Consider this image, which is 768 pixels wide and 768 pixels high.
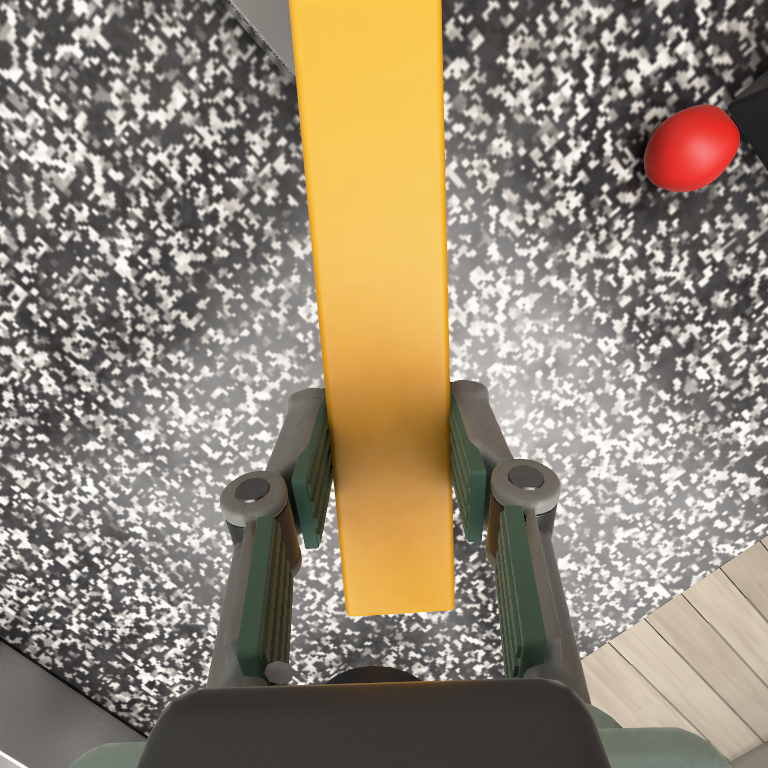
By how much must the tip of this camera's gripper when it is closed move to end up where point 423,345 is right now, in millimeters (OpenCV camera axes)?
(9, -28, -12)

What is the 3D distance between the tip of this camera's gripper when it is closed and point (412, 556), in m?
0.037

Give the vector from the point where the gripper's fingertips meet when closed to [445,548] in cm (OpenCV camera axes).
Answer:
(1.8, 3.4, 0.4)

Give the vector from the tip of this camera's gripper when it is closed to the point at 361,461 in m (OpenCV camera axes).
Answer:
(-0.008, 0.005, -0.004)

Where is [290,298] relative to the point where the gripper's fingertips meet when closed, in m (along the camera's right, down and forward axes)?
(-0.052, -0.064, 0.106)

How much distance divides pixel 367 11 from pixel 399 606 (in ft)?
0.539

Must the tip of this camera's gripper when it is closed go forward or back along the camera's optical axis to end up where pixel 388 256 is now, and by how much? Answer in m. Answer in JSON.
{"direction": "back", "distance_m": 0.018}

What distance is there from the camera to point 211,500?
275 millimetres

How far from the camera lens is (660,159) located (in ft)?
0.667

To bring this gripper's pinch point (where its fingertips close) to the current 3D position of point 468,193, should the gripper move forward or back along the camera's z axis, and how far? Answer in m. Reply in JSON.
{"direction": "forward", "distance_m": 0.091}

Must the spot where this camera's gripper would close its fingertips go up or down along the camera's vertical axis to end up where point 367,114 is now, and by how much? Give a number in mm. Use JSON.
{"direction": "up", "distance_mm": 84}

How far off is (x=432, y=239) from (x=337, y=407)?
0.053 meters

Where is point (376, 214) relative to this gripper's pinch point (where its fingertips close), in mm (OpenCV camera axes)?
(-4, -61, -20)

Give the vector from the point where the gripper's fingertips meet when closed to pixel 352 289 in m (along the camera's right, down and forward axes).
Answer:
(-0.010, -0.043, -0.016)

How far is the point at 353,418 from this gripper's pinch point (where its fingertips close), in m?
0.015

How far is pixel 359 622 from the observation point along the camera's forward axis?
0.301 meters

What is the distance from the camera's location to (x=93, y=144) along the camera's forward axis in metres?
0.220

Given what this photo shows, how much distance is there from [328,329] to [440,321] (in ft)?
0.101

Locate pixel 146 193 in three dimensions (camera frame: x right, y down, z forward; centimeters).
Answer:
(-12.1, -9.7, 22.6)

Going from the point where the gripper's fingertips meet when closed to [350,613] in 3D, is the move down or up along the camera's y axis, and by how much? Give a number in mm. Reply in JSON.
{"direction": "down", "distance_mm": 57}
